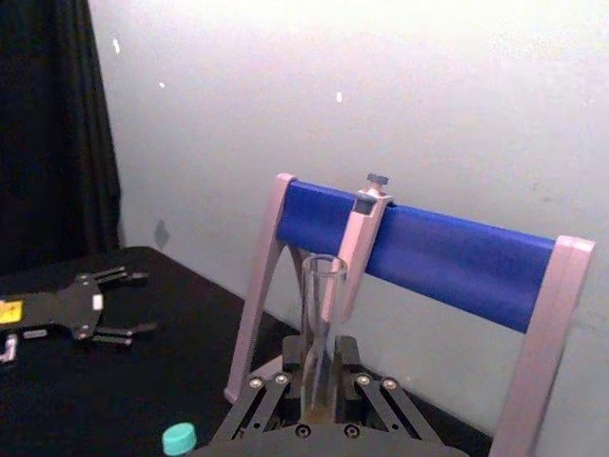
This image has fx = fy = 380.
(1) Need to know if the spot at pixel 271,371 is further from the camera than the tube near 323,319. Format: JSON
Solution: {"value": true}
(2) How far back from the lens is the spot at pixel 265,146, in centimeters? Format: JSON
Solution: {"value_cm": 57.2}
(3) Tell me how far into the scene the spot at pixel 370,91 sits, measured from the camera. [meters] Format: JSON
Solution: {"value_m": 0.437}
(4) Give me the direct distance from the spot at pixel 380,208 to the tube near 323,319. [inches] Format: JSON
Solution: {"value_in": 7.8}
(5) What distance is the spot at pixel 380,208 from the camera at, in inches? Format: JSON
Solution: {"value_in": 12.6}
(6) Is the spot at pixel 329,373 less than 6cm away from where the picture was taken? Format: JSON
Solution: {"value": false}
